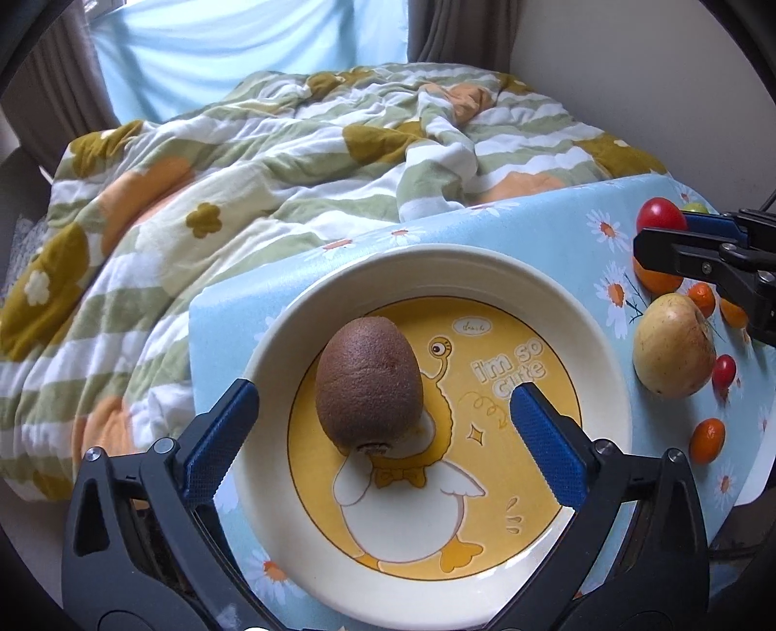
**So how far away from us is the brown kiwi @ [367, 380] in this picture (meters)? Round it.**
About 0.12 meters

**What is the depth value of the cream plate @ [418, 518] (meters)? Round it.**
About 0.12 meters

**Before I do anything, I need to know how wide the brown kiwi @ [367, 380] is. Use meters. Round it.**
About 0.05 meters

